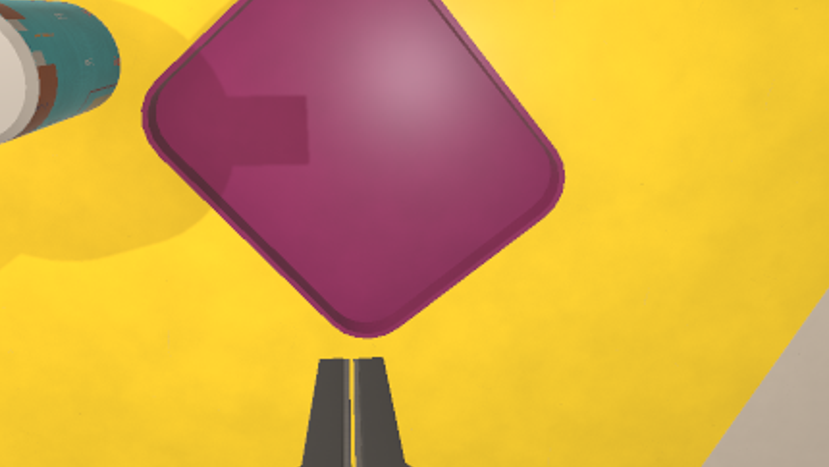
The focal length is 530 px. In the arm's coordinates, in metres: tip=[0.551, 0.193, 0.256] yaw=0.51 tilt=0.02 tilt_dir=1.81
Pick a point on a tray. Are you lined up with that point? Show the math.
Tray: at (353, 132)
Spot straight below the gripper: (345, 147)
Error right in the picture ~ 0.006 m
Error up in the picture ~ 0.011 m
Picture right, in the arm's axes = (cos(yaw), sin(yaw)) = (cos(0.51), sin(0.51)) = (0.873, 0.488)
Picture up, in the arm's axes = (-sin(yaw), cos(yaw)) = (-0.488, 0.873)
Move = error right * picture right + error up * picture up = 0.006 * (0.873, 0.488) + 0.011 * (-0.488, 0.873) = (0.000, 0.013) m
New position = tip + move = (0.551, 0.193) + (0.000, 0.013) = (0.551, 0.206) m
Distance to move = sqrt(0.000**2 + 0.013**2) = 0.013 m
Lined up (within 0.02 m)? 0.013 < 0.02, so yes
